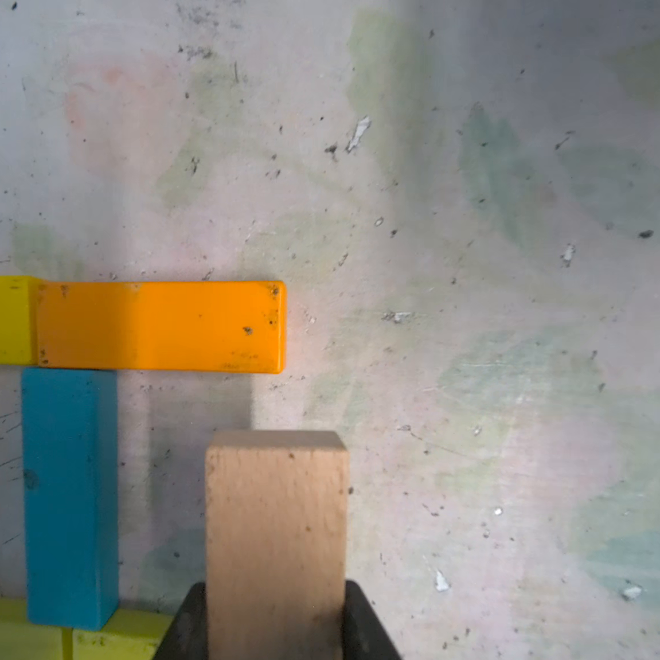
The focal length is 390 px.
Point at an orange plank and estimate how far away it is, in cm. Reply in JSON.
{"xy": [147, 325], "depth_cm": 13.0}
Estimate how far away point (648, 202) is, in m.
0.121
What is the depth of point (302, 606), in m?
0.080
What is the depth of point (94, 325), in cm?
13.1
